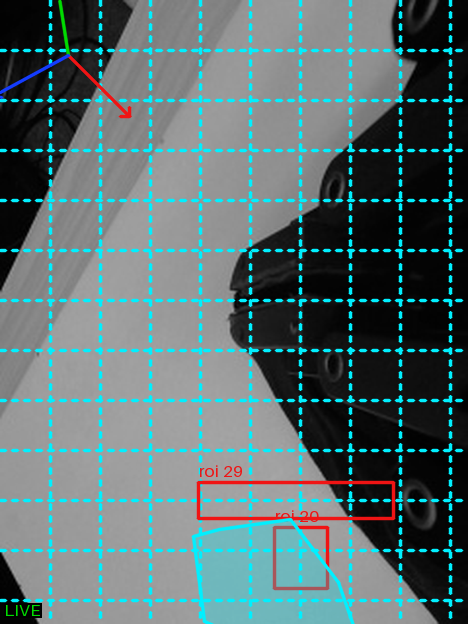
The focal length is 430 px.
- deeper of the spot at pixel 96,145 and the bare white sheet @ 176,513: the spot at pixel 96,145
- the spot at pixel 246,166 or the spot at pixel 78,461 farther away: the spot at pixel 78,461
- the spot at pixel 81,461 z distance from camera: 329 millimeters
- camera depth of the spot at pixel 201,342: 260 millimeters
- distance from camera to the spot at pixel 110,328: 301 millimeters
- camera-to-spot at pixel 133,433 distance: 295 millimeters
